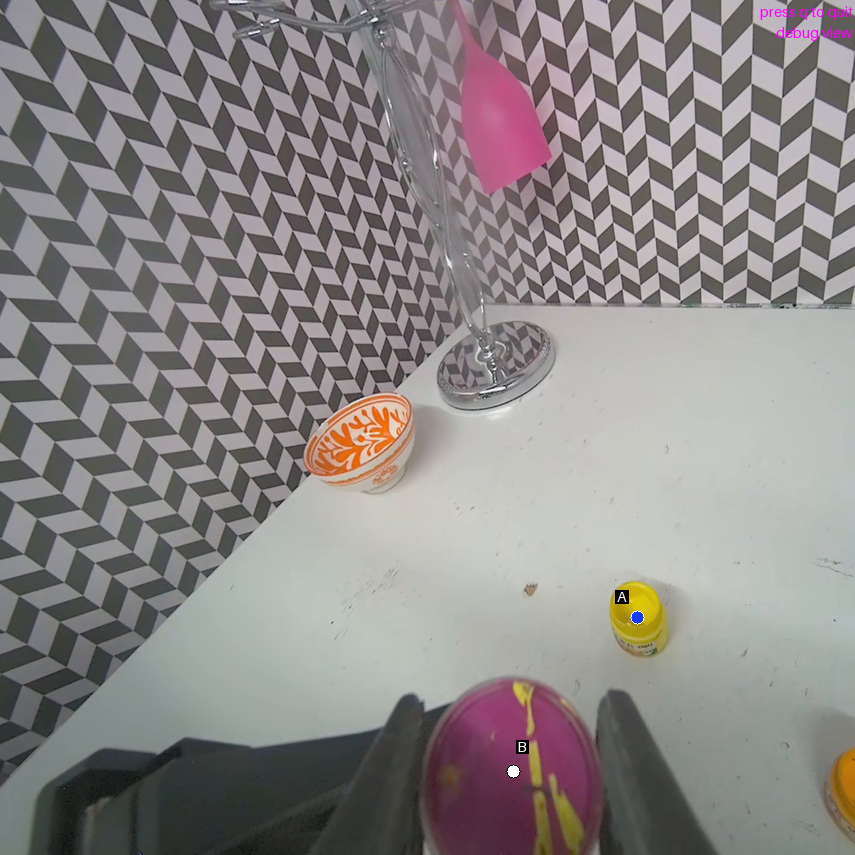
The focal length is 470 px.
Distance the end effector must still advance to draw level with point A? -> 6.0 inches
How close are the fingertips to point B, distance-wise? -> 0.8 inches
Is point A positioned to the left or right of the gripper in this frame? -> right
